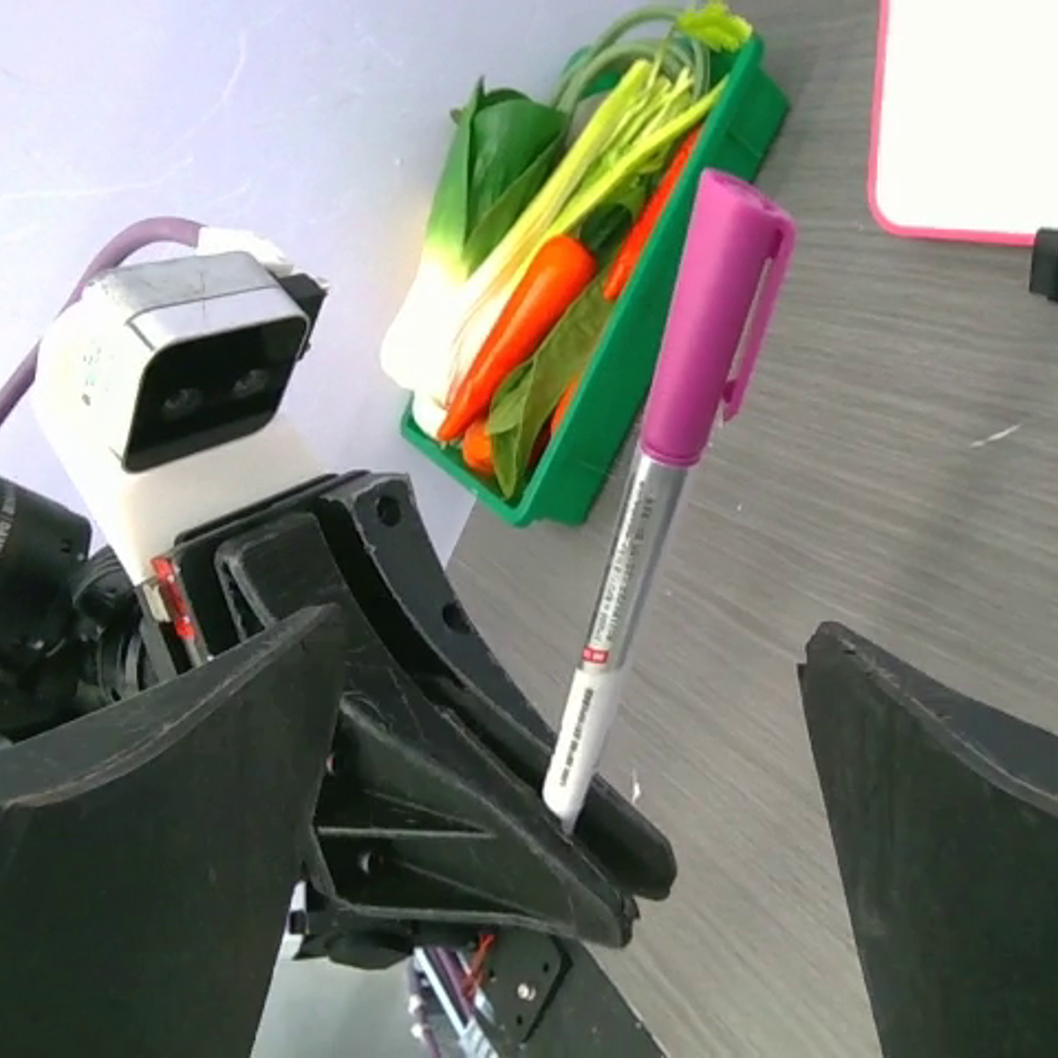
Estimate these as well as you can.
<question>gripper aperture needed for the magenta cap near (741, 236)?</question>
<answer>0.014 m.</answer>
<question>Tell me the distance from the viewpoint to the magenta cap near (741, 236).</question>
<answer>0.116 m.</answer>
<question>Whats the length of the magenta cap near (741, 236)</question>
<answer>0.043 m.</answer>
